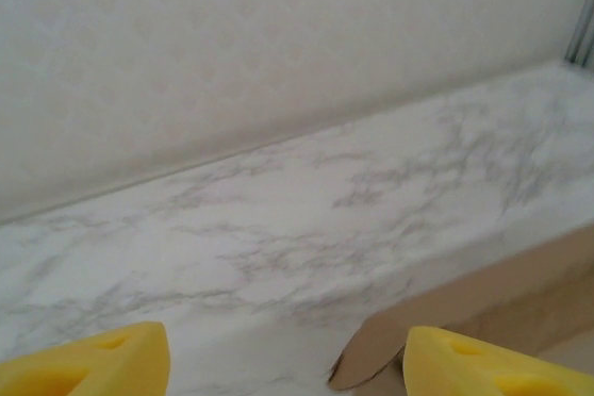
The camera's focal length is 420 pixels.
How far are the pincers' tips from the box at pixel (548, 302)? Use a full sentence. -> The box is located 159mm from the end effector's fingertips.
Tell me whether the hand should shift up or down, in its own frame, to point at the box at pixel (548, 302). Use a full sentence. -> In the end effector's frame, pointing straight at the box at pixel (548, 302) requires the gripper to move down.
